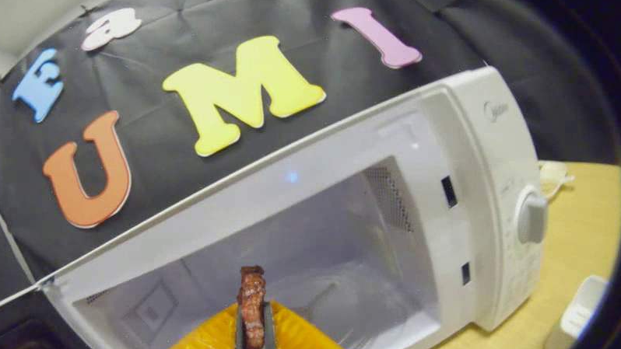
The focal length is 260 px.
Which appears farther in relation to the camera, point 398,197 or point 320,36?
point 320,36

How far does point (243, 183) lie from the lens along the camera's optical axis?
0.471 ft

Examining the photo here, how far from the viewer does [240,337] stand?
0.274 feet

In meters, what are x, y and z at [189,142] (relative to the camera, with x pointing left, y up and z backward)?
(0.283, 0.094, -0.543)

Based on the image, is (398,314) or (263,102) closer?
(398,314)

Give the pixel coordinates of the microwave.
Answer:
(467, 178)

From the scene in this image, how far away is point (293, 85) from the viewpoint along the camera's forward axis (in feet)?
1.998

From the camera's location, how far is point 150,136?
51.7 cm

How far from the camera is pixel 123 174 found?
1.586ft

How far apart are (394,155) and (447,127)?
45 mm

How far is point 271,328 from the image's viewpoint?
0.309ft

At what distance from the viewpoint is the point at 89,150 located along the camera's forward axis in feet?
1.503

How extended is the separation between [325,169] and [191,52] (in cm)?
66.9

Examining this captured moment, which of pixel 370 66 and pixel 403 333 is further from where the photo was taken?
pixel 370 66

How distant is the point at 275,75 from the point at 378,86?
0.907ft

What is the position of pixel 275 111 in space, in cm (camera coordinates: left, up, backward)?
(8.0, 17.7, -59.4)

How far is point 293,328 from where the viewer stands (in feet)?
0.317

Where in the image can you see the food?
(252, 310)

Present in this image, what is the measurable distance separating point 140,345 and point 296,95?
63.7cm
